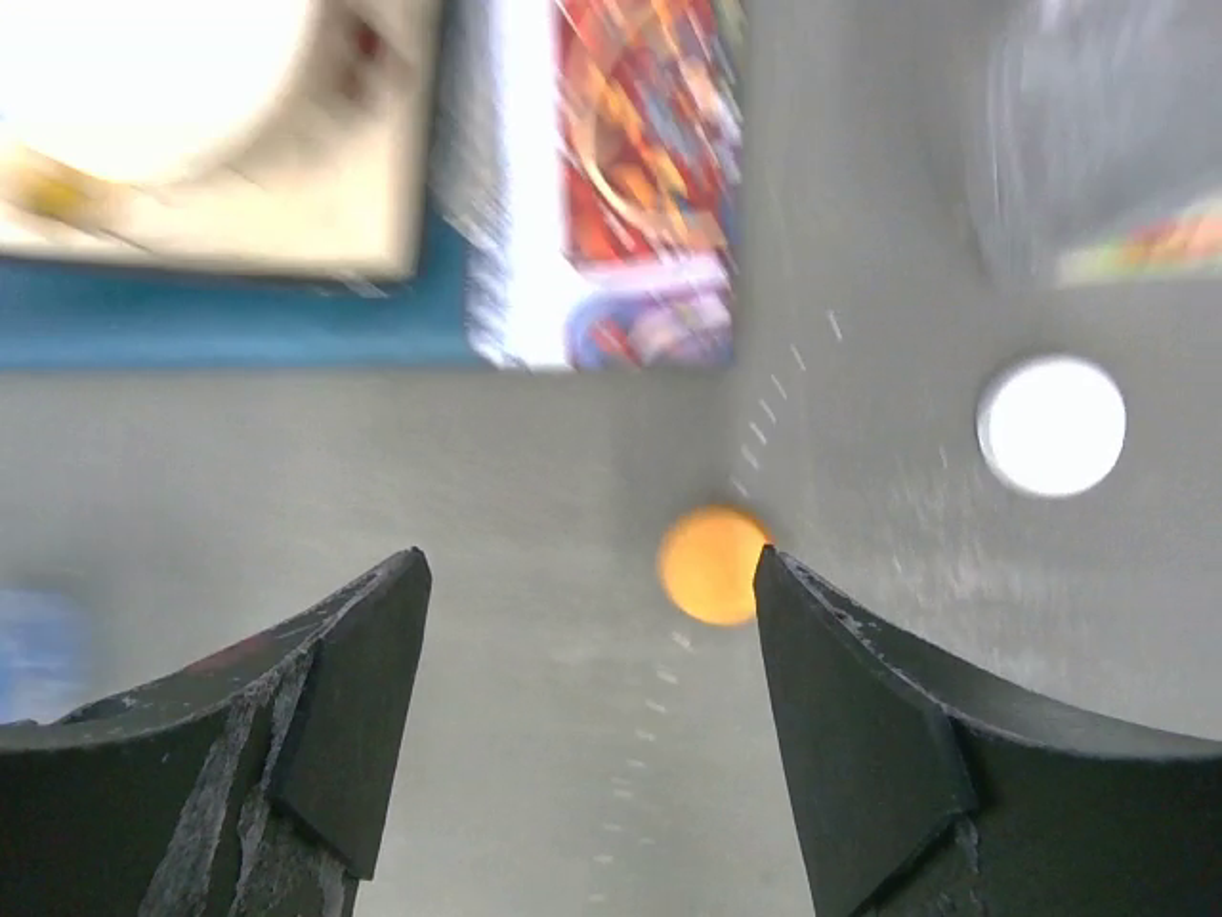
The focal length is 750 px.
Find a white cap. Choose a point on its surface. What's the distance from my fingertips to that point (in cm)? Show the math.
Where the fingertips would meet: at (592, 566), depth: about 14.9 cm
White cap: at (1054, 421), depth: about 22.9 cm
Forward = object depth - fingertip depth = 22.9 - 14.9 = 8.0 cm
Right of the fingertips: about 14.1 cm
Down from the fingertips: about -3.4 cm
Total distance = sqrt(forward^2 + right^2 + down^2) = sqrt(8.0^2 + 14.1^2 + (-3.4)^2) = 16.6 cm
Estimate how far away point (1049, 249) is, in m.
0.23
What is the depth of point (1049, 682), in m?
0.24
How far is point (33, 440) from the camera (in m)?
0.31
